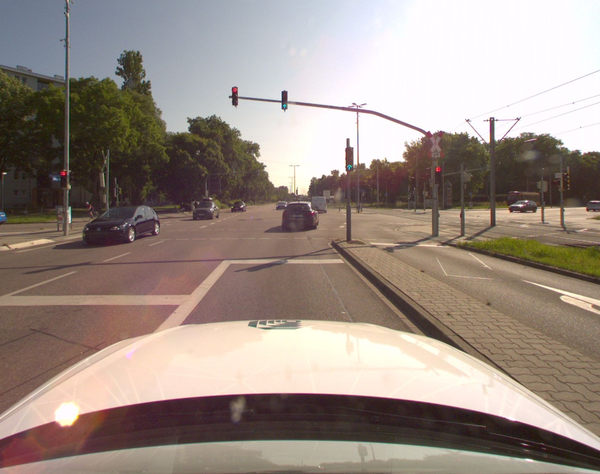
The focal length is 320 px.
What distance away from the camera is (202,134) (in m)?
51.6

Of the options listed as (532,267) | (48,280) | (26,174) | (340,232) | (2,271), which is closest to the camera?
(48,280)

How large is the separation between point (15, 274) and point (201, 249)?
4.66 m

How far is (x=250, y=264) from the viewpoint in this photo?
780 centimetres

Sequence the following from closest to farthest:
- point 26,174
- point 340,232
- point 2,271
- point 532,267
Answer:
point 2,271 → point 532,267 → point 340,232 → point 26,174

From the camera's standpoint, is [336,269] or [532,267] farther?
[532,267]

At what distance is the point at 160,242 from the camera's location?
1183 centimetres

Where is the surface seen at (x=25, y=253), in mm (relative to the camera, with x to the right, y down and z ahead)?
(-8633, 544, 9515)

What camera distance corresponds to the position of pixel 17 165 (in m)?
39.8

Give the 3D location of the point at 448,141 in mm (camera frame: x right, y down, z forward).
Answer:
(35510, -23163, 80080)

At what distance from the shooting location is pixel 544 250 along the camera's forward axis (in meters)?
9.76

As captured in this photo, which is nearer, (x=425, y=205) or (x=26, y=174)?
(x=26, y=174)

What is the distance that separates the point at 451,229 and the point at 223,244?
1373 cm

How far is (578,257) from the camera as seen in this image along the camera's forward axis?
8770mm

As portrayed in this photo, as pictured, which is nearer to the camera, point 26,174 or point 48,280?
point 48,280

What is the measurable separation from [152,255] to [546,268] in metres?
10.1

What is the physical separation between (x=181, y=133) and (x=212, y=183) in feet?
30.2

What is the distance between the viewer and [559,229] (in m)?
20.3

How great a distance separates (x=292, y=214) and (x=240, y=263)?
874 cm

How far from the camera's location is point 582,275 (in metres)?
7.39

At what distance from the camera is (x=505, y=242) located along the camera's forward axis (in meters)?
11.3

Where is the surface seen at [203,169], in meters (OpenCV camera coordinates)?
(-13.39, -9.13, 42.69)

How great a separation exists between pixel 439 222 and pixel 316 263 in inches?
796
